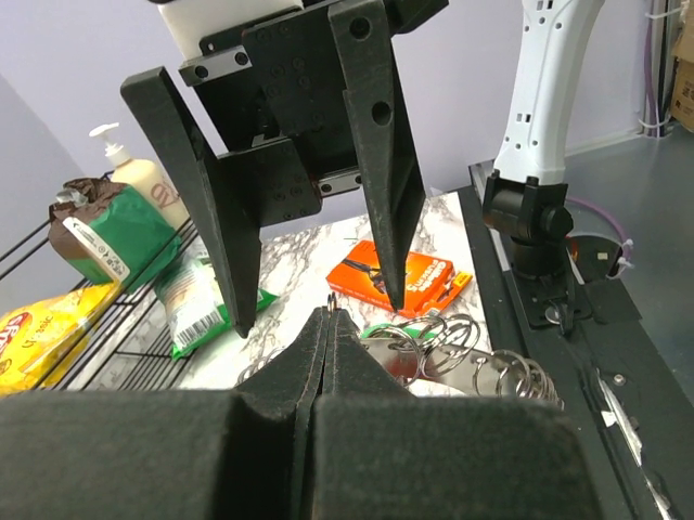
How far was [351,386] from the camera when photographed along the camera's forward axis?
0.082m

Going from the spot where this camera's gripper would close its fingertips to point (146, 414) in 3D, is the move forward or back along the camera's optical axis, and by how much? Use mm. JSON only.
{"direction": "back", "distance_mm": 116}

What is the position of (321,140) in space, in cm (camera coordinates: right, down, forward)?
(-1.4, -6.2, 21.0)

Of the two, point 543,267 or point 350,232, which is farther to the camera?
point 350,232

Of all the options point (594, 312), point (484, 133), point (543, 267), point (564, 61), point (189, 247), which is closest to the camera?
point (564, 61)

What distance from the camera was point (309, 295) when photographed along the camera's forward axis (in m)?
0.693

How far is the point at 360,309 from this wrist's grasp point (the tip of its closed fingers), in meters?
0.480

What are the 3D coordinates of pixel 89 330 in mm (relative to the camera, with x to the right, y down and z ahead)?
(-323, 82, 522)

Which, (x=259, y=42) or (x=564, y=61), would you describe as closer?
(x=259, y=42)

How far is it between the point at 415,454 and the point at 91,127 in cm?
95.4

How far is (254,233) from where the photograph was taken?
229 millimetres

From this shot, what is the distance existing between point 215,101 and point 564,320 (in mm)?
434

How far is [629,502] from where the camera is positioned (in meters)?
0.345

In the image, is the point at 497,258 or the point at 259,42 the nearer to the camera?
the point at 259,42

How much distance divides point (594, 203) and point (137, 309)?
831 millimetres

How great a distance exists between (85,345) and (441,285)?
464 millimetres

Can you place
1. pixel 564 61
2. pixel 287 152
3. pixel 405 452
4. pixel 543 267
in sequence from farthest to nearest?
pixel 543 267
pixel 564 61
pixel 287 152
pixel 405 452

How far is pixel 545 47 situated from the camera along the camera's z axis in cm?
39.9

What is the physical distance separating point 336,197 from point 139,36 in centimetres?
42.9

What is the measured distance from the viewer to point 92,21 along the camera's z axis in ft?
2.236

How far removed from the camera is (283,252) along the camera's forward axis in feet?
2.683

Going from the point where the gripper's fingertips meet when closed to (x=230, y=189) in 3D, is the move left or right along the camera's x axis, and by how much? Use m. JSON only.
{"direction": "left", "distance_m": 0.053}

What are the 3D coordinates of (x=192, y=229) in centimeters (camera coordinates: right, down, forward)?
(-25.9, -5.9, 69.7)

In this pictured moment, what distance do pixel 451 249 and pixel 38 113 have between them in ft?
2.614

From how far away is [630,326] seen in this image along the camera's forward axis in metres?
0.455

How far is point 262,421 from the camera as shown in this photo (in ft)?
0.137

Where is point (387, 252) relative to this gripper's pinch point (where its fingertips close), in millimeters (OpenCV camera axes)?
(22, -24, 26)
